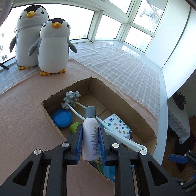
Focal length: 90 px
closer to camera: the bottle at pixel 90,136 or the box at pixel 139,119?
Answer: bottle
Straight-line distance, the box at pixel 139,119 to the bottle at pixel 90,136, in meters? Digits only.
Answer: 0.180
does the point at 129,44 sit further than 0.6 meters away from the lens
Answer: Yes.
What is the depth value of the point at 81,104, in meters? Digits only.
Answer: 0.246
